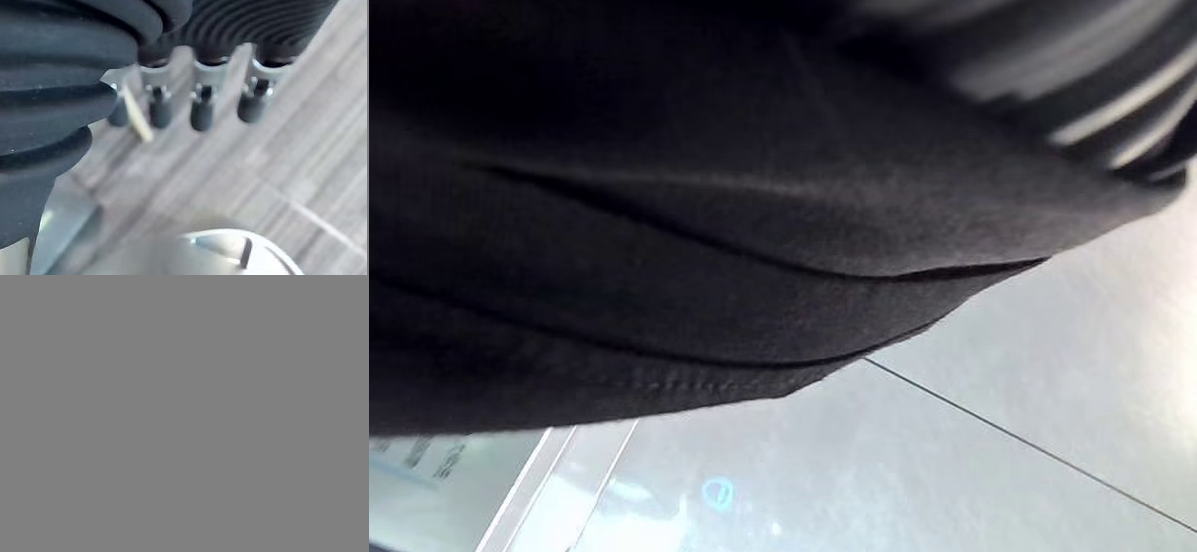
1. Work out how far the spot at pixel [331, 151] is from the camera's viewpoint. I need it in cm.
59.0 centimeters.
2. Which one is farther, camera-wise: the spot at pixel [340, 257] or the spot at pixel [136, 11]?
The spot at pixel [340, 257].
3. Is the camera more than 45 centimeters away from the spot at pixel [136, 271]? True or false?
False.
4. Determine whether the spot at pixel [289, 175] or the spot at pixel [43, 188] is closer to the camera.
The spot at pixel [43, 188].
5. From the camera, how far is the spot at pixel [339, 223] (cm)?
54.6 centimeters.
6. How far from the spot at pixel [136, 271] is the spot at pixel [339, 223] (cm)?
44.3 centimeters.
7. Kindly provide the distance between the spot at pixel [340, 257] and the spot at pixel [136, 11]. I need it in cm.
60.2 centimeters.
